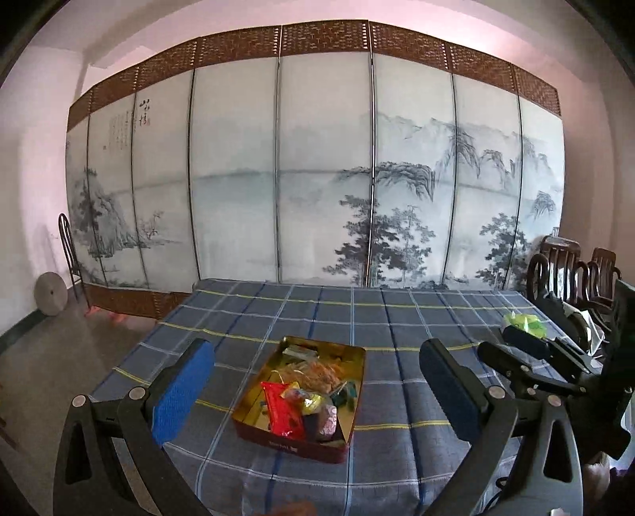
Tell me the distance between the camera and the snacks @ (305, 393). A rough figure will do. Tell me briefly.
36 centimeters from the camera.
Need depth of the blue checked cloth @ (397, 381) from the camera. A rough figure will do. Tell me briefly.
43 centimeters or so.
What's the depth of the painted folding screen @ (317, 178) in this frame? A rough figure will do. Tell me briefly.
The depth is 118 centimeters.
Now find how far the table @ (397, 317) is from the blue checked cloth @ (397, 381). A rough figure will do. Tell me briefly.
Close to 26 centimeters.
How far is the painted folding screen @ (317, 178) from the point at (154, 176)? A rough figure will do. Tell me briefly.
Looks like 100 centimeters.
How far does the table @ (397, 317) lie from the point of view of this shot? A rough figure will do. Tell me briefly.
Roughly 67 centimeters from the viewpoint.
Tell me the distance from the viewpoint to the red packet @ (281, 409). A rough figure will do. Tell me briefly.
Roughly 34 centimeters.
